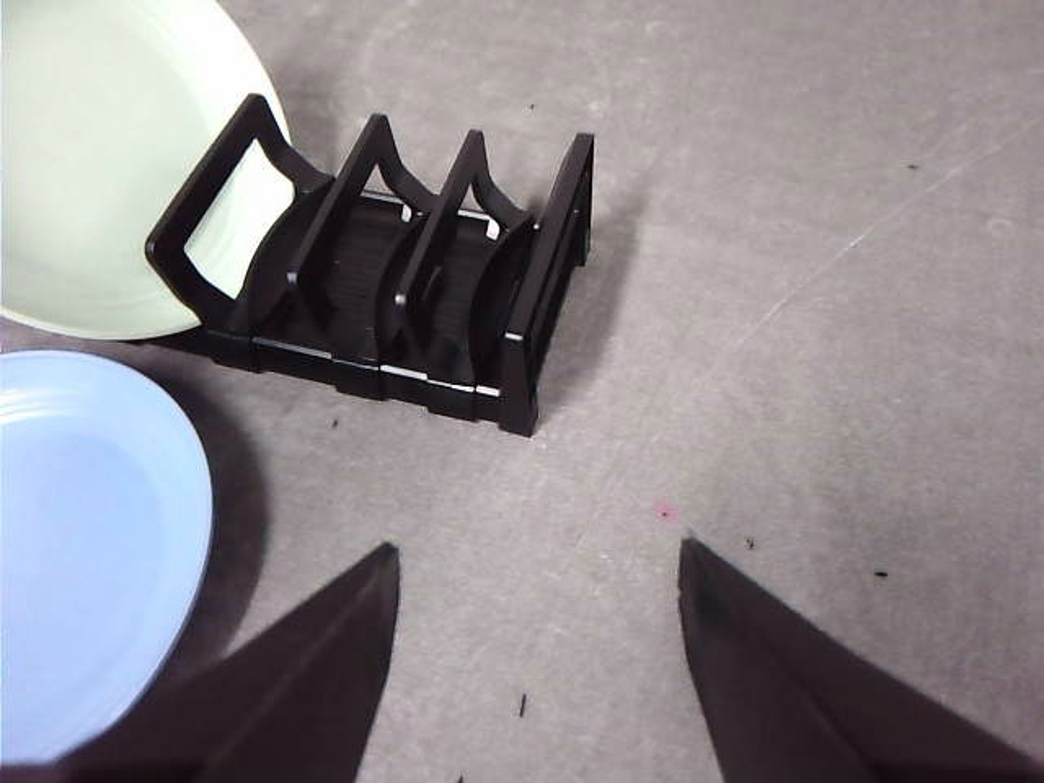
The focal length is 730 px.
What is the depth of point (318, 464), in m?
0.339
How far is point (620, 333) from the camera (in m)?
0.370
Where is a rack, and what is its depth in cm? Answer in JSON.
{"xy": [400, 294], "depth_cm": 29.0}
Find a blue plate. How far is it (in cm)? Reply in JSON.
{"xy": [106, 506], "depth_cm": 32.0}
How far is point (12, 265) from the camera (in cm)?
31.3
